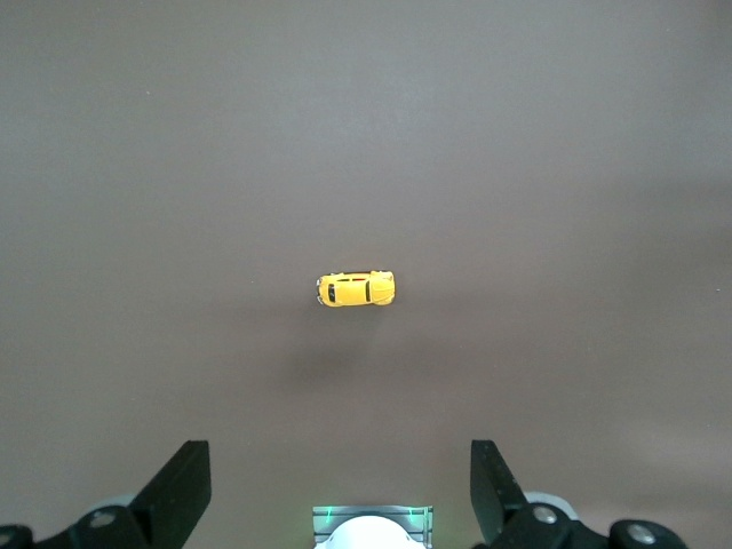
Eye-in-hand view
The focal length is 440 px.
If I'm looking through this camera, how far away is the yellow beetle car (inches)? Digits only.
=> 23.8
What lateral correction lines the TCP up with the yellow beetle car (inches)?
=> 1.3 to the left
In the wrist cam view, is the yellow beetle car up or down from where the gripper points, and by how much (inches)?
=> 0.4 up
